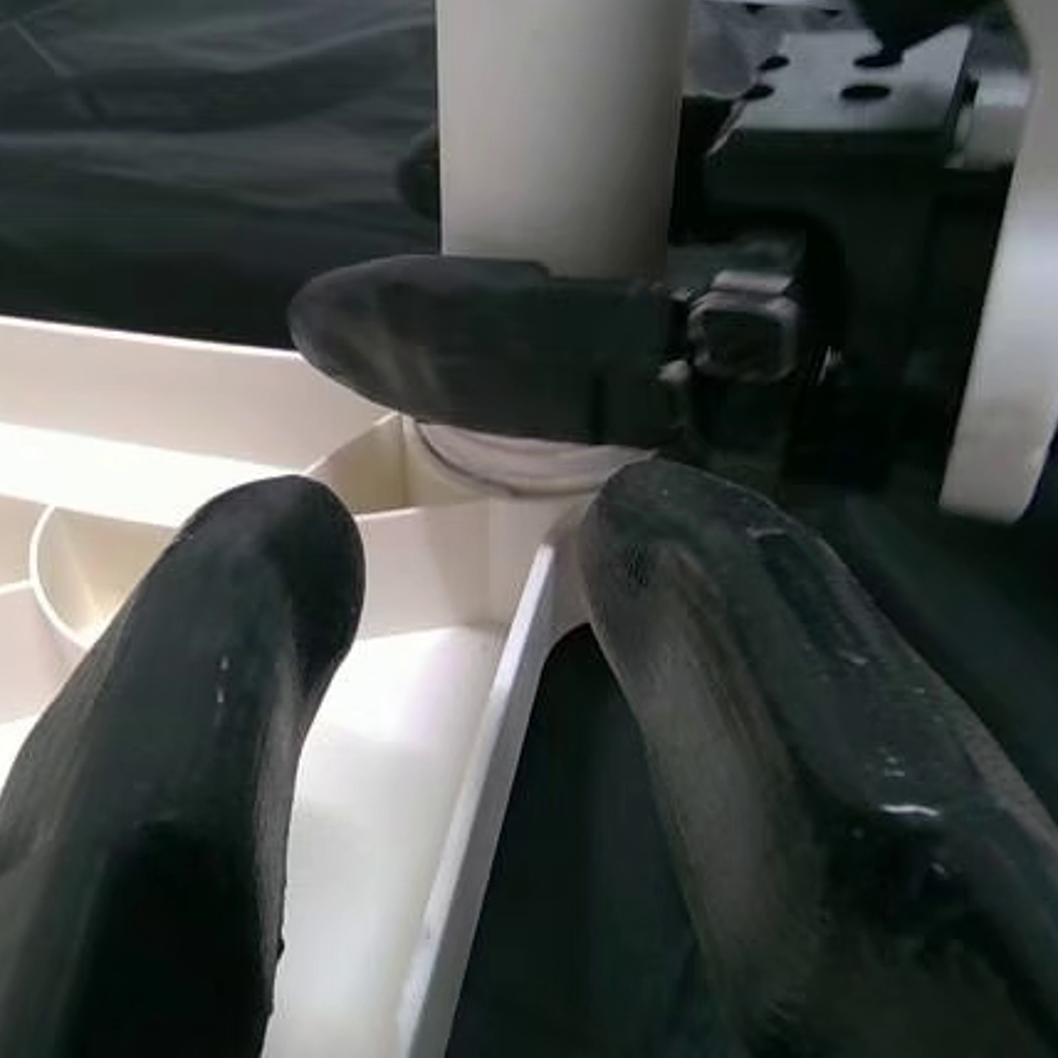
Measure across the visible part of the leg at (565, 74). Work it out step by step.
True size ≈ 3.0 cm
Edges: (441, 74), (681, 74)
Size in pixels = 681 - 441 = 240 px
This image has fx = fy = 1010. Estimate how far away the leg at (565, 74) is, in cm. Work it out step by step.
Depth = focal length × true size / size in pixels = 1010 × 3.0 / 240 = 12.6 cm
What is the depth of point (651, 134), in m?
0.126
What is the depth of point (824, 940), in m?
0.058
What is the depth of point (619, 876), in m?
0.156
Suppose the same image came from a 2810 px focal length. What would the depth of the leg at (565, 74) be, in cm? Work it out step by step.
Depth = focal length × true size / size in pixels = 2810 × 3.0 / 240 = 35.1 cm
